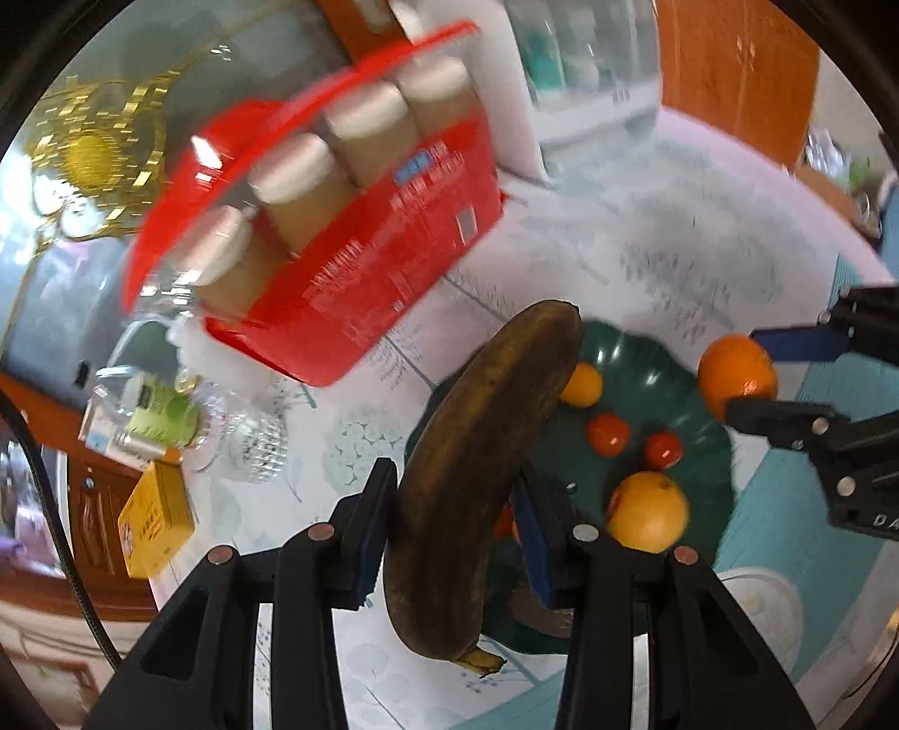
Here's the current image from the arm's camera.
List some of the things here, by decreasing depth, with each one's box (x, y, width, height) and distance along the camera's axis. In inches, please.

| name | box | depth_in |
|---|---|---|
| clear bottle green label | [126, 377, 73, 70] | 11.7 |
| clear glass cup | [183, 383, 104, 100] | 10.8 |
| dark green plate | [406, 321, 328, 332] | 9.0 |
| yellow orange round fruit | [559, 362, 44, 47] | 8.9 |
| red cherry tomato | [586, 413, 43, 45] | 8.3 |
| red cherry tomato | [644, 431, 39, 40] | 7.7 |
| bottle with white cap | [325, 81, 95, 107] | 7.0 |
| bottle with white cap | [248, 133, 110, 121] | 6.7 |
| bottle with white cap | [173, 206, 117, 114] | 6.5 |
| yellow orange round fruit | [607, 471, 82, 82] | 6.5 |

